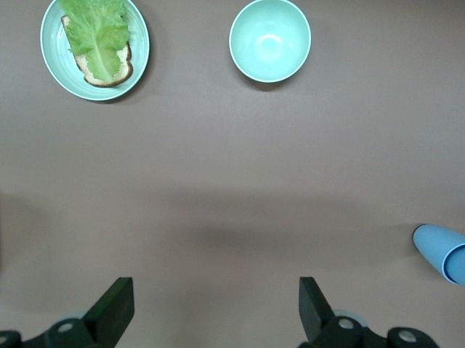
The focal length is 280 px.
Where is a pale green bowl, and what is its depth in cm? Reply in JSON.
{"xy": [270, 35], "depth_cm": 49.9}
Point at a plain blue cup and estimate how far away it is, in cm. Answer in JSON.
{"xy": [441, 246], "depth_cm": 47.1}
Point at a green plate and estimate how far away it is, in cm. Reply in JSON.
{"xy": [59, 58], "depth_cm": 52.1}
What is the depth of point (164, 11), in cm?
51.2
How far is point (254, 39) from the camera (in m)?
0.499
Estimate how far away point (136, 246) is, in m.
0.585
